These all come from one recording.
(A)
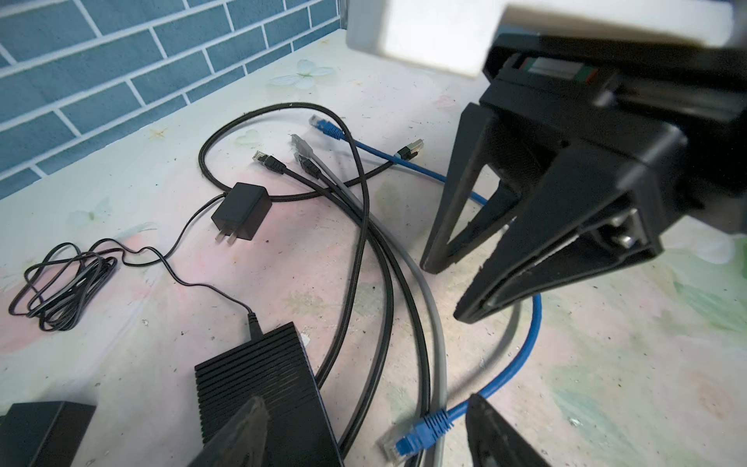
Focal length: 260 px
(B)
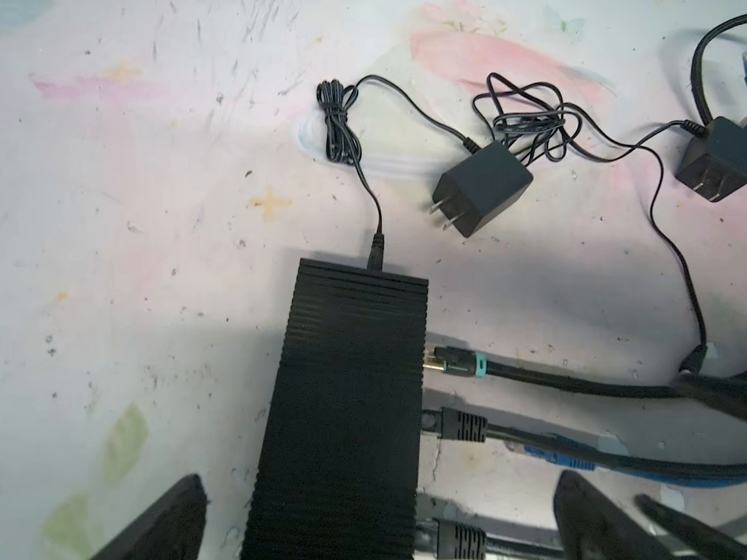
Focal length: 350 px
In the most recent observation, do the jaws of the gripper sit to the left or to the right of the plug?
left
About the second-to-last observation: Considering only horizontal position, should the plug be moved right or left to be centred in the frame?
right
